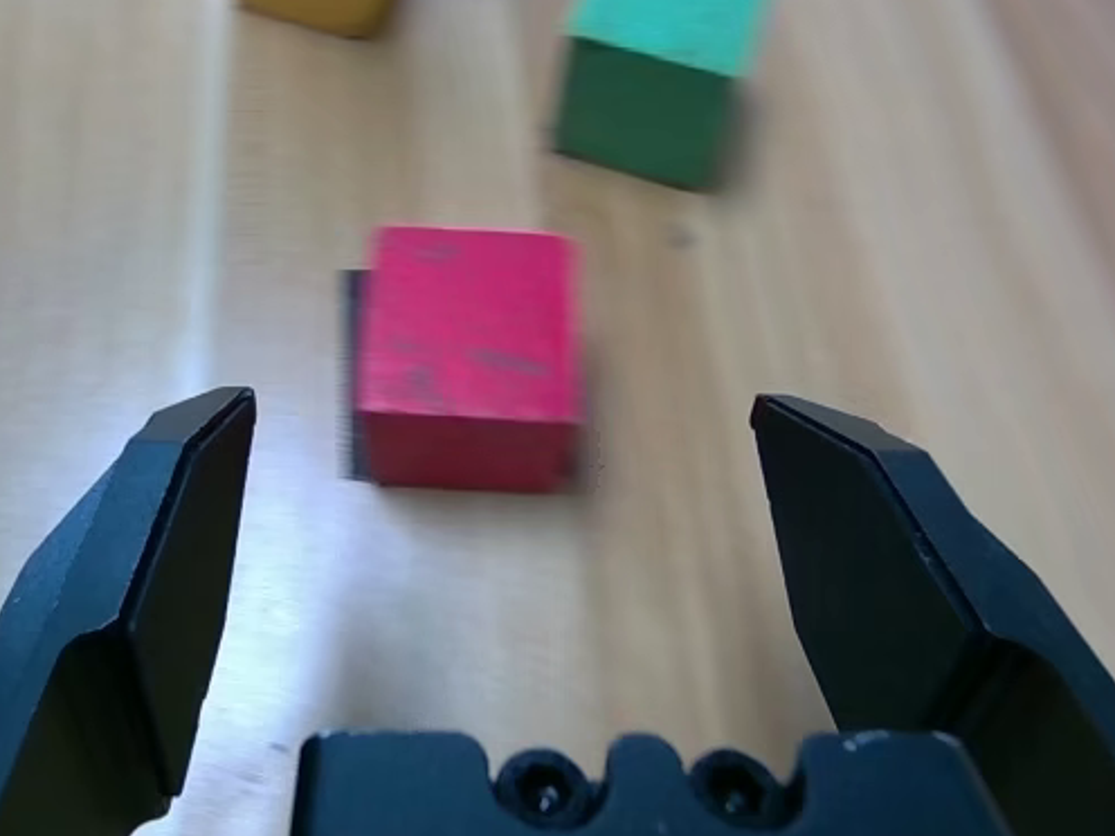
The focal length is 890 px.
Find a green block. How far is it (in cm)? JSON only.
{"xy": [664, 21], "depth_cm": 19.3}
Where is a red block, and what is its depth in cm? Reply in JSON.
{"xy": [470, 401], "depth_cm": 15.5}
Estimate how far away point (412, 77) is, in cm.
23.8
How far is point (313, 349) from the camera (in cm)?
20.3
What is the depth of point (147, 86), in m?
0.237
